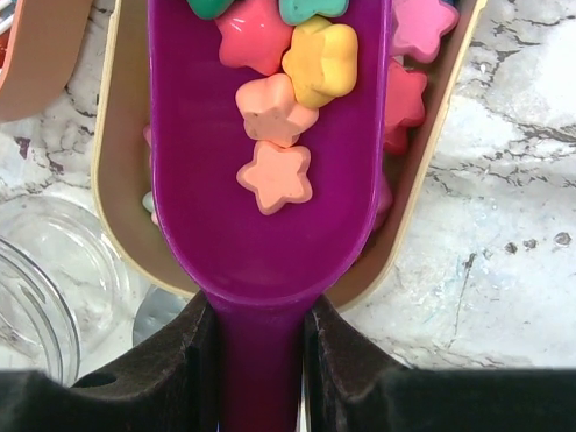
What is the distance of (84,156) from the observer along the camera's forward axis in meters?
0.194

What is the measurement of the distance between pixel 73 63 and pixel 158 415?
6.19 inches

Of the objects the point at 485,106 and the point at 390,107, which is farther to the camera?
the point at 485,106

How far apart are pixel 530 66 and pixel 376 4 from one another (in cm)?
8.2

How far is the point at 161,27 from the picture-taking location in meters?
0.114

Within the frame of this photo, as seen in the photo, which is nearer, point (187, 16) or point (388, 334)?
point (187, 16)

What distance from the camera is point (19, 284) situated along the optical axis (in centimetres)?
20.2

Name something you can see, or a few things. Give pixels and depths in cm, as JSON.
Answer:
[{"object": "purple scoop", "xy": [258, 253], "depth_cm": 12.9}]

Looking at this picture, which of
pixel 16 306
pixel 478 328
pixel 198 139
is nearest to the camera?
pixel 198 139

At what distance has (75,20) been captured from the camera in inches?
6.45

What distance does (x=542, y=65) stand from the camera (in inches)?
6.36

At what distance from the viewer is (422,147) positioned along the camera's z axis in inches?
5.40

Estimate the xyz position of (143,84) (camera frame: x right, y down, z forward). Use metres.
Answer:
(-0.050, -0.046, 0.160)

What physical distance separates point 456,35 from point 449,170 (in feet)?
0.183

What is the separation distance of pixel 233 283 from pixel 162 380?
0.049 metres

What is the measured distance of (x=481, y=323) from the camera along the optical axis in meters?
0.189

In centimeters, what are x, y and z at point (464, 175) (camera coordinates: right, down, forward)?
(6.8, -1.5, 17.5)

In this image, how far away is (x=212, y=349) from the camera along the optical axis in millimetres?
103
